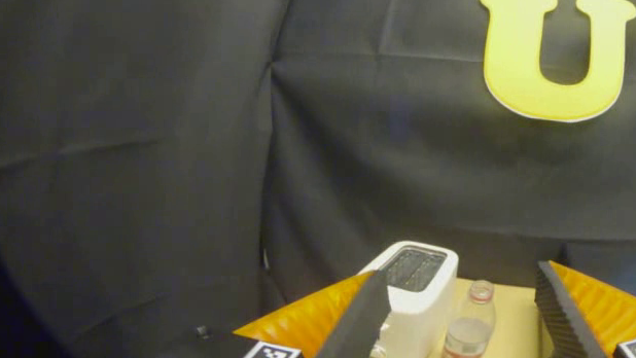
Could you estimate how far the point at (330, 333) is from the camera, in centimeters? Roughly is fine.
10 cm
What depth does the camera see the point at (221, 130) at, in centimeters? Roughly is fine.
70 cm
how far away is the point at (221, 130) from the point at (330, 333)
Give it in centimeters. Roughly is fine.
65 cm
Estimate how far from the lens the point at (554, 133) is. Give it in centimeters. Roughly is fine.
53 cm
